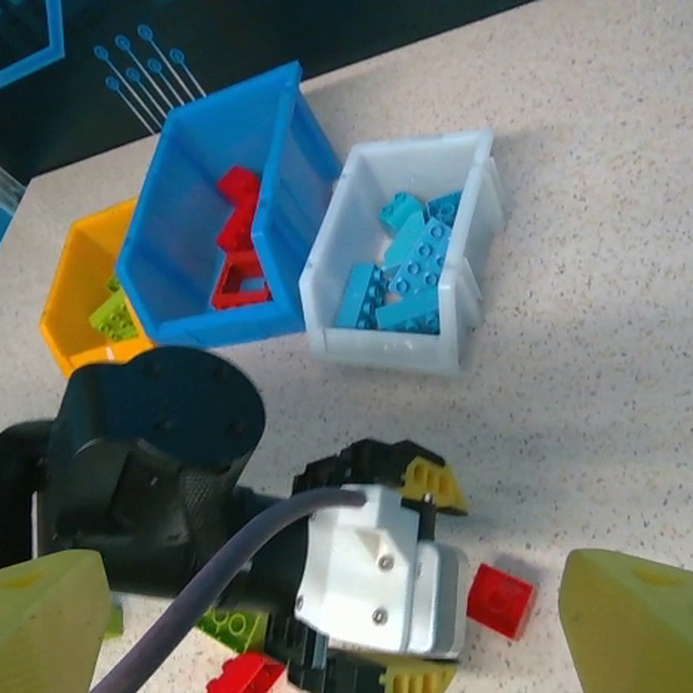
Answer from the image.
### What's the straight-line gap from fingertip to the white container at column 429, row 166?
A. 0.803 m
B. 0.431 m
B

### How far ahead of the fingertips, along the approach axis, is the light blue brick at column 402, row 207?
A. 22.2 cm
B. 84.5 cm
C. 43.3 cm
C

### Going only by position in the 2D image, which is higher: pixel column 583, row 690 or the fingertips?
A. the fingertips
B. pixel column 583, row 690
A

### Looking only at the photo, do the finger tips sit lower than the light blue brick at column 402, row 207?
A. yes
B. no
A

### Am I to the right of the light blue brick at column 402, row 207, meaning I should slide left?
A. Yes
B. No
B

